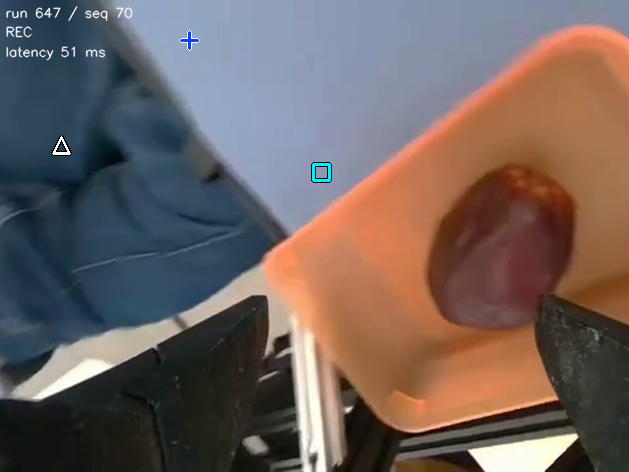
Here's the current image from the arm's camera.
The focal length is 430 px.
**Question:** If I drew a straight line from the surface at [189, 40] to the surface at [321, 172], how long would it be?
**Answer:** 112 mm

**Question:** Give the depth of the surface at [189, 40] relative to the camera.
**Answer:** 263 mm

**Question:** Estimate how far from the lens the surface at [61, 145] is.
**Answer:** 428 mm

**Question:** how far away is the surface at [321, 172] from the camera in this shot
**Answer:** 261 mm

